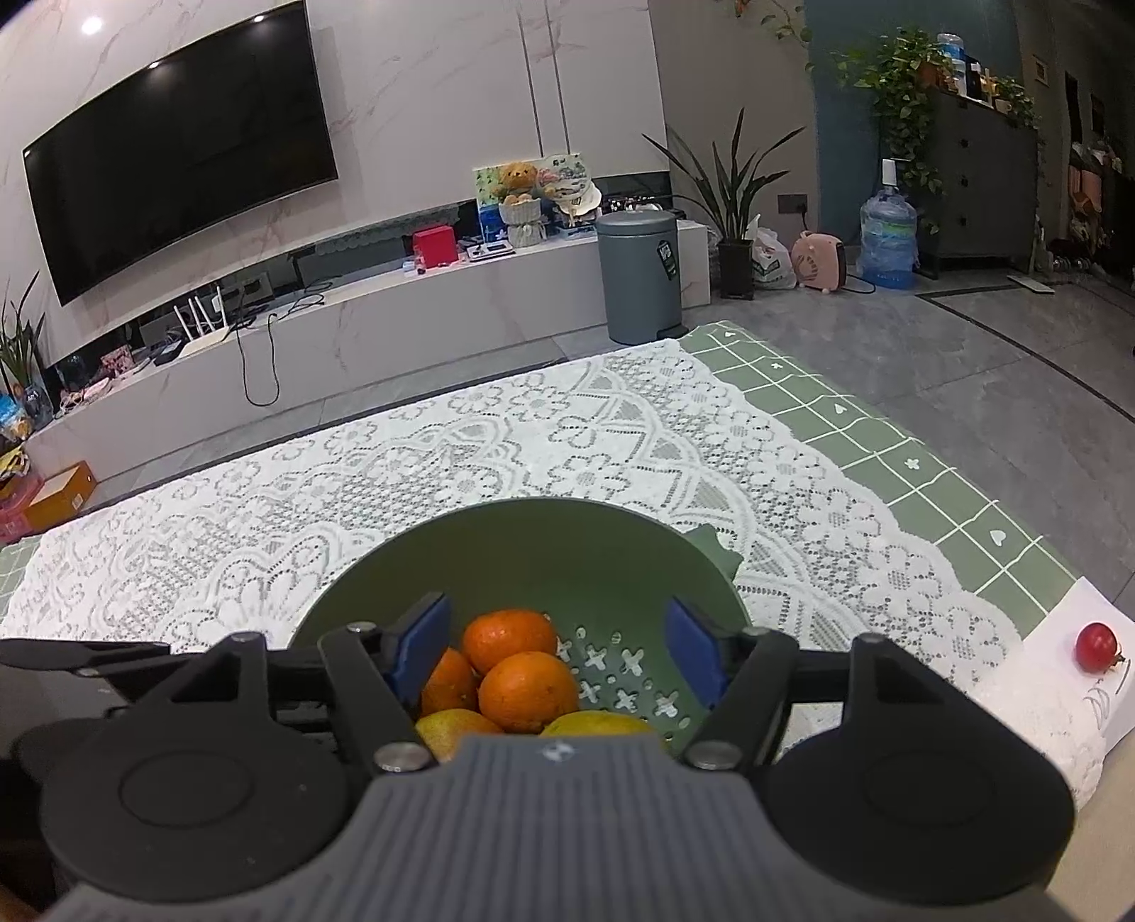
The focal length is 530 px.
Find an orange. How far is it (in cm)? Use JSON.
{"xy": [506, 632], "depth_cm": 24.9}
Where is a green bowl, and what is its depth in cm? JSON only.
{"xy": [604, 571], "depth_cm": 26.9}
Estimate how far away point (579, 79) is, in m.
1.513
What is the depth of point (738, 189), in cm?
174.5
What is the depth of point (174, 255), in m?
1.411
